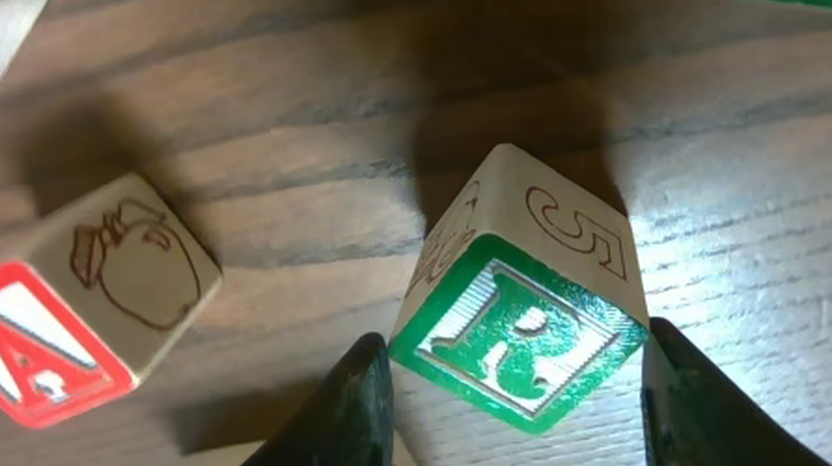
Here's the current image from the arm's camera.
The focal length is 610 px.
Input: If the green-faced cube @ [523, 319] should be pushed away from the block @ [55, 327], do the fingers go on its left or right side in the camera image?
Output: left
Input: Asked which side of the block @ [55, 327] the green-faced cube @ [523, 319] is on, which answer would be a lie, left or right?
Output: left
